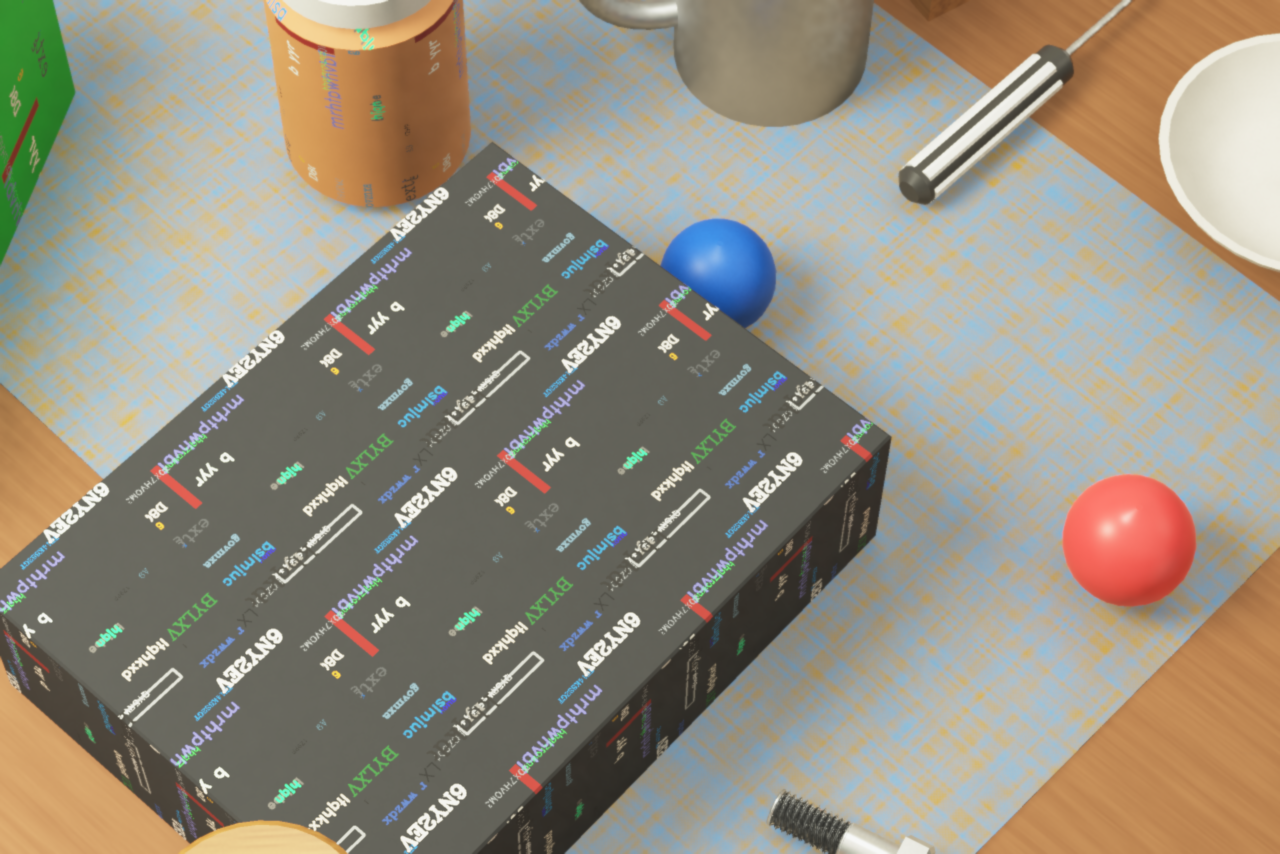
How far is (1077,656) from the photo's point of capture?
890 millimetres

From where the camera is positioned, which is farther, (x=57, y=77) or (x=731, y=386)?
(x=57, y=77)

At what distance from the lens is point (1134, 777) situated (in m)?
0.870

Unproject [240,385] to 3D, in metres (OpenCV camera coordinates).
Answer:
(-0.117, -0.012, 0.865)

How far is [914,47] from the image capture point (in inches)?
39.81

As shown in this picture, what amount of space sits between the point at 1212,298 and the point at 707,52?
18.3cm

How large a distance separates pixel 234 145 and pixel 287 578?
0.686ft

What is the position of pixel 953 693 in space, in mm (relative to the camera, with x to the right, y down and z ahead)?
(94, 80, 883)

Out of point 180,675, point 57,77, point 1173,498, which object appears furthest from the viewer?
point 57,77

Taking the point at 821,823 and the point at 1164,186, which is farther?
the point at 1164,186

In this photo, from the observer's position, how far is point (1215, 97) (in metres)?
0.985

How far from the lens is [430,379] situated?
86.7 centimetres

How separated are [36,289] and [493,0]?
189 millimetres

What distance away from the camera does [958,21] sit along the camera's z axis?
1.018 meters

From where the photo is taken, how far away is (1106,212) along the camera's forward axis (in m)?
0.976

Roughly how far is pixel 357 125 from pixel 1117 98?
26.2 cm

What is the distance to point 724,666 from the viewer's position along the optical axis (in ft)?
2.843
